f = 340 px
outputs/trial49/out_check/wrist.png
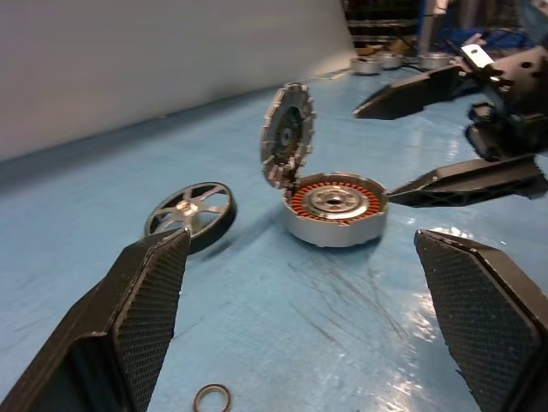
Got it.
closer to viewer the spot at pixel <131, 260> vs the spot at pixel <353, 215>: the spot at pixel <131, 260>
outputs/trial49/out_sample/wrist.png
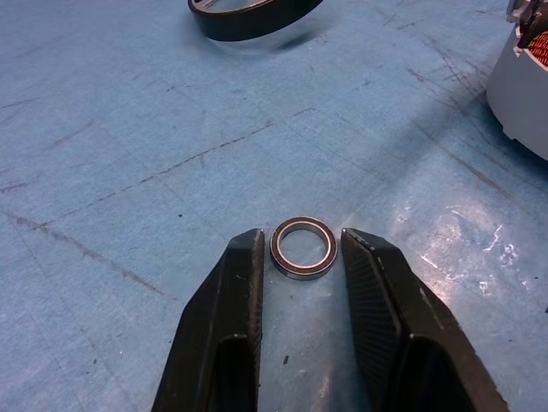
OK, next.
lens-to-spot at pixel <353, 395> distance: 80mm
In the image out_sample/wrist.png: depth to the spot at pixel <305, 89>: 157mm
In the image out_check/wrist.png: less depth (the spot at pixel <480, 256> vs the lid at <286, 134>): the spot at pixel <480, 256>
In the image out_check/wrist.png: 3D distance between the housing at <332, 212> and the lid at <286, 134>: 80mm
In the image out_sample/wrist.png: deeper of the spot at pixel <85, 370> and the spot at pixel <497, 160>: the spot at pixel <497, 160>
